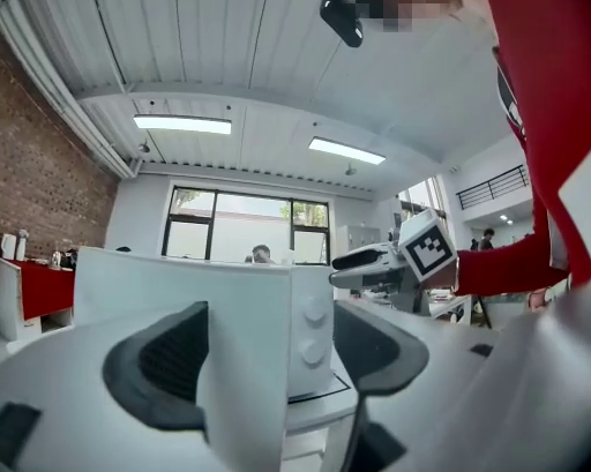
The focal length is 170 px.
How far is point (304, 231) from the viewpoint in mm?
3856

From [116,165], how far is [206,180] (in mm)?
1661

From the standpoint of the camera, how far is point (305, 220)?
3887 mm

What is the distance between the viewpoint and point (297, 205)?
3864 millimetres

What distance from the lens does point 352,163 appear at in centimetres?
303.5

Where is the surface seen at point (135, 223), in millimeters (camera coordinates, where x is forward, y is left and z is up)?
(2327, 2808, 168)

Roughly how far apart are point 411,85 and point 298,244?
3254 mm

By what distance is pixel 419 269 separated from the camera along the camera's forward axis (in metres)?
0.214

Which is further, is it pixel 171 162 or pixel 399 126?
pixel 171 162

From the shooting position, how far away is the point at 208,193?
318.3cm

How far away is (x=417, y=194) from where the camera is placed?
5.477 metres

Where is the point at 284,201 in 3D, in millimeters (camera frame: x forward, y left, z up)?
(3775, 234, 762)

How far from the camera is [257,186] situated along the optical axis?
3.417m

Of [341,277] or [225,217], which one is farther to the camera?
[225,217]

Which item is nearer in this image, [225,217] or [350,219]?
[225,217]

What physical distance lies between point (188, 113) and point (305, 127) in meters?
1.565

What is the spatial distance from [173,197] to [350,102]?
3.417 metres
